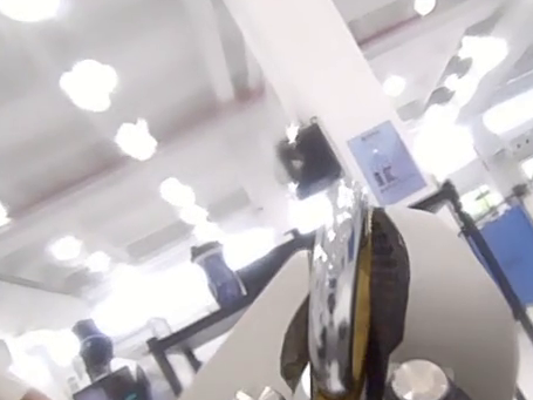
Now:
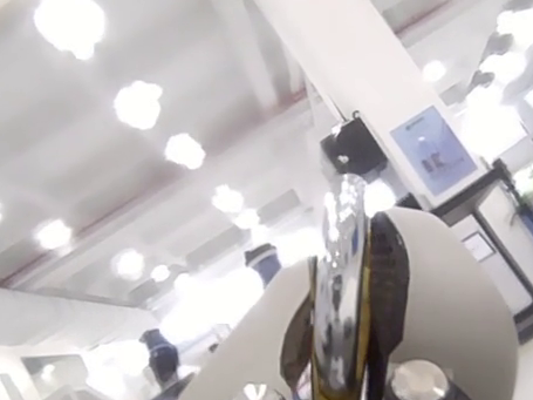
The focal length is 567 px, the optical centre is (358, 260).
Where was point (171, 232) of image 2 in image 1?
[113, 221]
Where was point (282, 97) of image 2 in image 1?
[240, 95]
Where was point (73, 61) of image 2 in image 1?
[26, 34]
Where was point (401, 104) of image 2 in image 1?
[358, 115]
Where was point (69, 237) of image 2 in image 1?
[4, 216]
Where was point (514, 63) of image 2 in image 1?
[470, 87]
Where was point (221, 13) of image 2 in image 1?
[186, 3]
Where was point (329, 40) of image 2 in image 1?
[293, 44]
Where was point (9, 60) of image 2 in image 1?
out of view
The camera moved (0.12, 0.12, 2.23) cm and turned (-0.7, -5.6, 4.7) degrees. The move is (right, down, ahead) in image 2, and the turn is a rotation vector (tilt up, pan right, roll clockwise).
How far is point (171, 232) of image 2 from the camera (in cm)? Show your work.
Match in image 1: (113, 221)
Lens distortion: small
Corrected for the turn = (113, 221) rotated by (0.7, 5.6, -4.7) degrees = (174, 233)
Disparity in x = 174 - 171 = 3 px, too small to triangulate
Depth by eye ~ 646.2 cm
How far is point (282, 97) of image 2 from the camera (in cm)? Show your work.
Match in image 1: (240, 95)
Lens distortion: small
Corrected for the turn = (240, 95) rotated by (0.7, 5.6, -4.7) degrees = (283, 98)
Disparity in x = 283 - 282 = 1 px, too small to triangulate
Depth by eye ~ 576.5 cm
